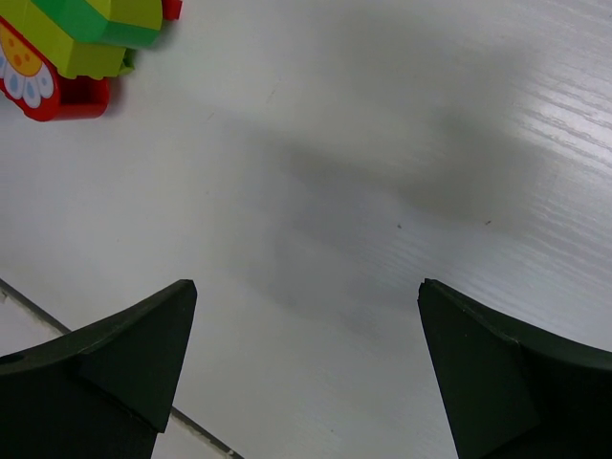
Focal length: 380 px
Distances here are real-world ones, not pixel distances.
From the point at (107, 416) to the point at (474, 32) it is 18.2 centimeters.
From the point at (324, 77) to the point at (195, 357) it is 21.9 centimeters.
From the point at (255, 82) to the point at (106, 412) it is 16.5 centimeters.
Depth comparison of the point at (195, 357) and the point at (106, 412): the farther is the point at (195, 357).
